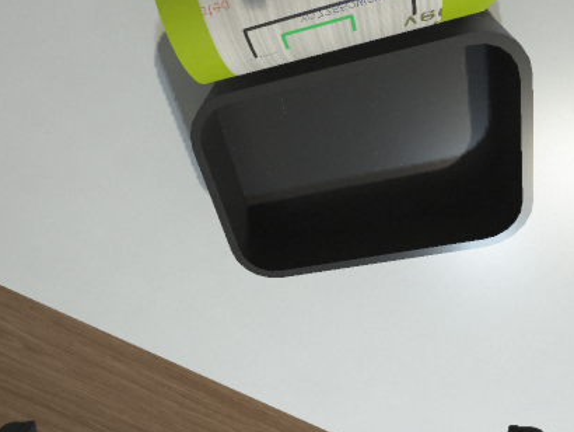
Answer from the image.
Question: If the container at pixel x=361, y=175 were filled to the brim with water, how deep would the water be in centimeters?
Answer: 3.6

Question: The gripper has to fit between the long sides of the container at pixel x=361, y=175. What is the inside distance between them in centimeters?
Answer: 8.9

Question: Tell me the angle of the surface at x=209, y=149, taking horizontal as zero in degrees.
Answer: 88

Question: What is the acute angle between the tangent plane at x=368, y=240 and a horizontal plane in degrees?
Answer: 90

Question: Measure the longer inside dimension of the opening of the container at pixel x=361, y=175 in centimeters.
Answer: 13.2

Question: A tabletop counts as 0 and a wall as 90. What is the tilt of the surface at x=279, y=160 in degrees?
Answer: 0

